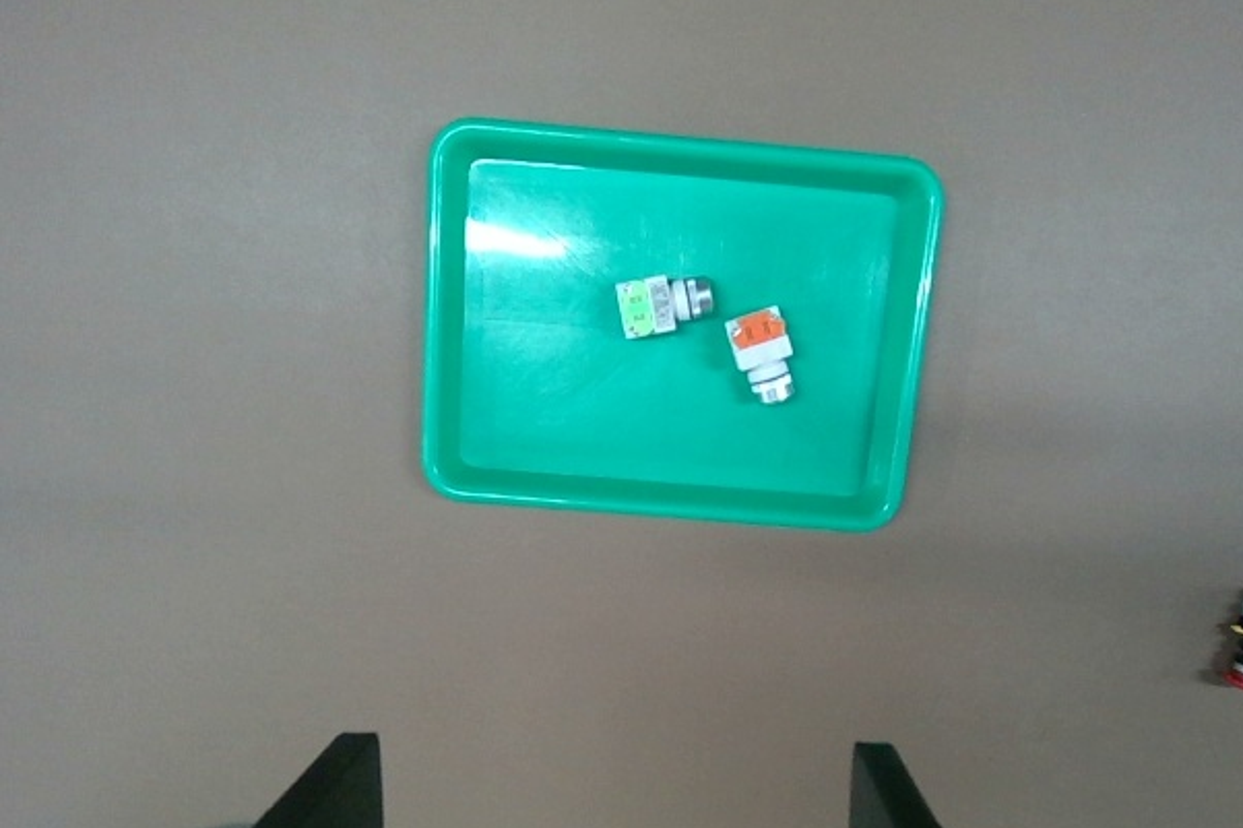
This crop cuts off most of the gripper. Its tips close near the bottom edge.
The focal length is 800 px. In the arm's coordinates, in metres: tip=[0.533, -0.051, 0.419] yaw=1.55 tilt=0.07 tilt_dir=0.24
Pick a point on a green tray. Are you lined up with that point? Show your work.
Green tray: pixel (539, 395)
Spot straight below the gripper: (642, 479)
Offset right in the picture ~ -0.071 m
Offset up in the picture ~ 0.063 m
Picture right, in the arm's axes = (cos(yaw), sin(yaw)) = (cos(1.55), sin(1.55)) = (0.021, 1.000)
Picture up, in the arm's axes = (-sin(yaw), cos(yaw)) = (-1.000, 0.021)
Move = offset right * picture right + offset up * picture up = -0.071 * (0.021, 1.000) + 0.063 * (-1.000, 0.021) = (-0.064, -0.070) m
New position = tip + move = (0.533, -0.051) + (-0.064, -0.070) = (0.469, -0.121) m
Distance to move = sqrt((-0.064)**2 + (-0.070)**2) = 0.095 m
Lined up (within 0.02 m)? 0.095 >= 0.02, so no
